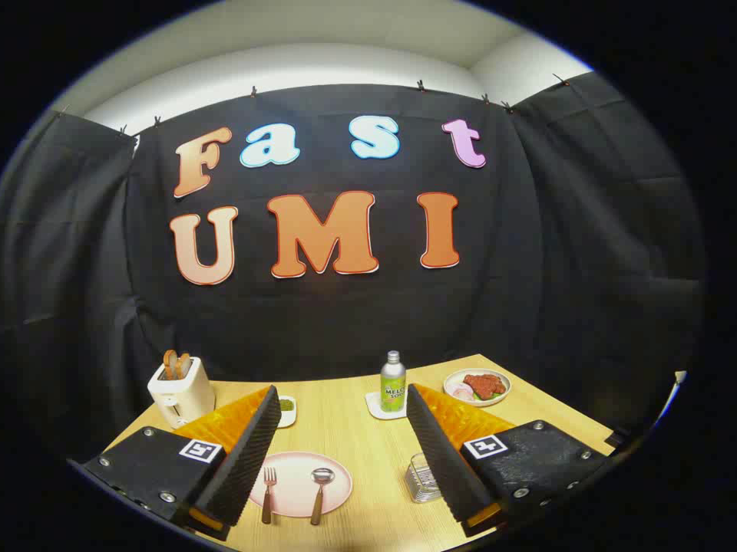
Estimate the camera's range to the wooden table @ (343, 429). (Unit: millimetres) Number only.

475

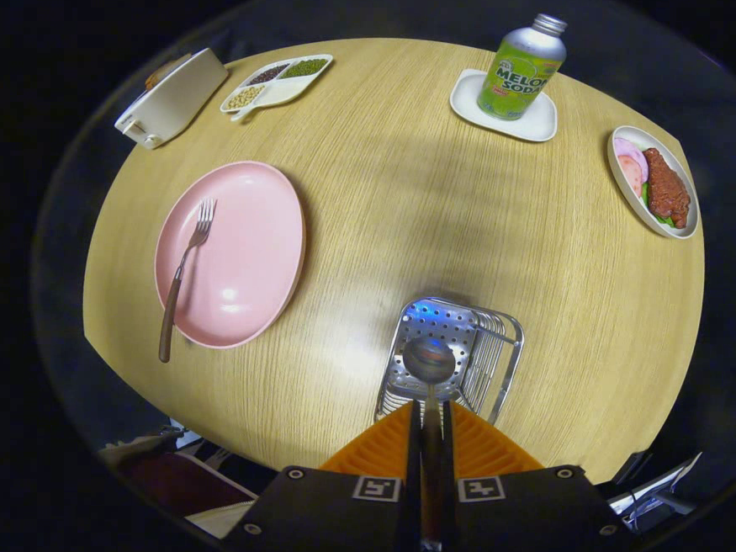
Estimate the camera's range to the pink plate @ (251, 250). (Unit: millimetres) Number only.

262

